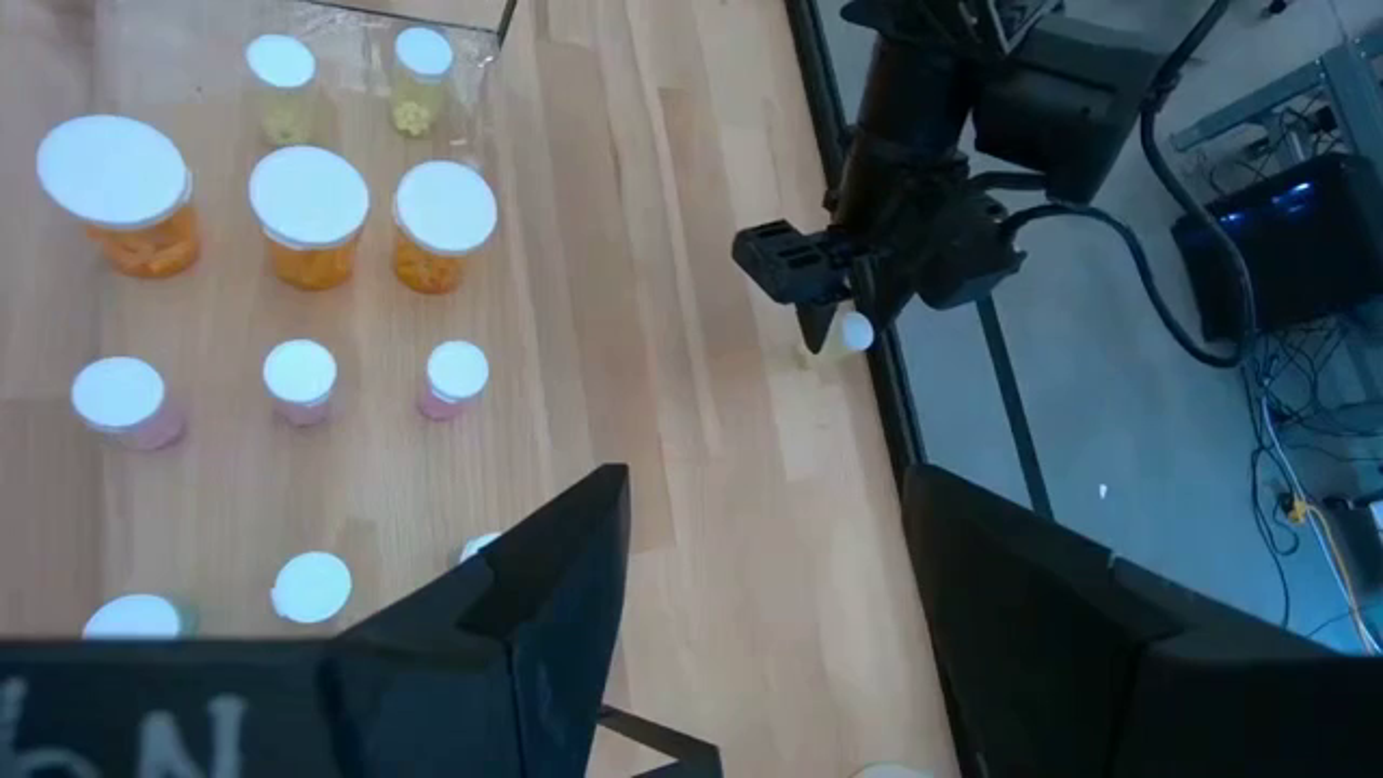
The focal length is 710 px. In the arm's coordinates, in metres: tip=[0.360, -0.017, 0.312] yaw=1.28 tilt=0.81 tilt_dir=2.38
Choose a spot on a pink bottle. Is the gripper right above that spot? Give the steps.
Pink bottle: pixel (459, 368)
Spot straight below the gripper: (453, 597)
Gap right in the picture ≈ -0.023 m
Gap up in the picture ≈ 0.092 m
Picture right, in the arm's axes = (cos(yaw), sin(yaw)) = (cos(1.28), sin(1.28)) = (0.287, 0.958)
Picture up, in the arm's axes = (-sin(yaw), cos(yaw)) = (-0.958, 0.287)
Move = gap right × picture right + gap up × picture up = -0.023 × (0.287, 0.958) + 0.092 × (-0.958, 0.287) = (-0.095, 0.004) m
Goal = tip + move = (0.360, -0.017) + (-0.095, 0.004) = (0.265, -0.013) m
Distance to move = √((-0.095)² + 0.004²) = 0.095 m
Lined up (within 0.02 m)? 0.095 ≥ 0.02, so no
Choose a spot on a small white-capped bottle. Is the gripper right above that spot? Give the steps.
Small white-capped bottle: pixel (299, 364)
Spot straight below the gripper: (453, 597)
Gap right in the picture ≈ -0.085 m
Gap up in the picture ≈ 0.083 m
Picture right, in the arm's axes = (cos(yaw), sin(yaw)) = (cos(1.28), sin(1.28)) = (0.287, 0.958)
Picture up, in the arm's axes = (-sin(yaw), cos(yaw)) = (-0.958, 0.287)
Move = gap right × picture right + gap up × picture up = -0.085 × (0.287, 0.958) + 0.083 × (-0.958, 0.287) = (-0.104, -0.058) m
Goal = tip + move = (0.360, -0.017) + (-0.104, -0.058) = (0.256, -0.075) m
Distance to move = √((-0.104)² + (-0.058)²) = 0.119 m
Lined up (within 0.02 m)? 0.119 ≥ 0.02, so no
